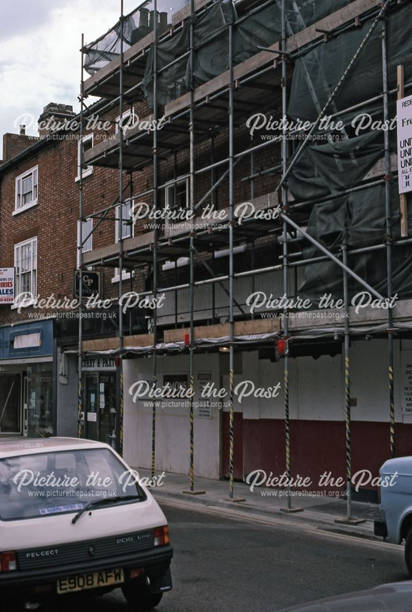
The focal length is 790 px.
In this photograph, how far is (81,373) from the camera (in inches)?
826

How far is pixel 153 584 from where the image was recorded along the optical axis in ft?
22.2

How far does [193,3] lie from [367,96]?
17.4 ft

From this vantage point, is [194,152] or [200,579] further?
[194,152]

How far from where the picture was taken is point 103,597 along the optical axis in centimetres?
753

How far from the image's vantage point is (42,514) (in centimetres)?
646

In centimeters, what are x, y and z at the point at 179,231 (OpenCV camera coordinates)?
(-53, -148, 1580)

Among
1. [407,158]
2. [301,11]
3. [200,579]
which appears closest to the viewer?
[200,579]

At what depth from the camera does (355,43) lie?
40.5 feet

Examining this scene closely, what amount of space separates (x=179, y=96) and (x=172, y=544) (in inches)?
406

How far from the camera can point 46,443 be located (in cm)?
745

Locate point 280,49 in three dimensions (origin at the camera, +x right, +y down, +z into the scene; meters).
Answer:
(1.27, -4.38, 13.54)

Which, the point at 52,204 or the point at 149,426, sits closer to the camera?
the point at 149,426

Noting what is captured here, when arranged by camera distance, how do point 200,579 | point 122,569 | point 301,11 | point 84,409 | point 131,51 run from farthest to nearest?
1. point 84,409
2. point 131,51
3. point 301,11
4. point 200,579
5. point 122,569

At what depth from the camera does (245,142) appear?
1652cm

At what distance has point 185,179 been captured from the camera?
18484mm

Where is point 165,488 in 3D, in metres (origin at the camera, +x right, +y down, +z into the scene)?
(-0.80, 3.61, 15.69)

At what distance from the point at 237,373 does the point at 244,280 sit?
194 centimetres

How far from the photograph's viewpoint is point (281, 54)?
1329cm

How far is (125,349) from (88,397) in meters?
5.85

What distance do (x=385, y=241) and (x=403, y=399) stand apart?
283 centimetres

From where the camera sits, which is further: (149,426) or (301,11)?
(149,426)

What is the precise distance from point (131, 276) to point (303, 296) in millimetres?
7557
